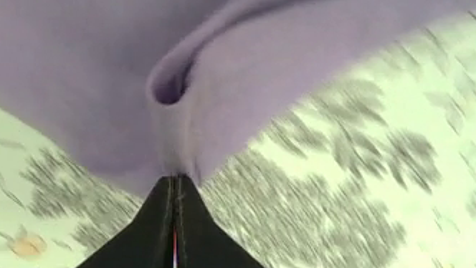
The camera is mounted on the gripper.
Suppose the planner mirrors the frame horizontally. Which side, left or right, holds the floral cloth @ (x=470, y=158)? left
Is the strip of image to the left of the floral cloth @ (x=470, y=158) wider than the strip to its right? yes
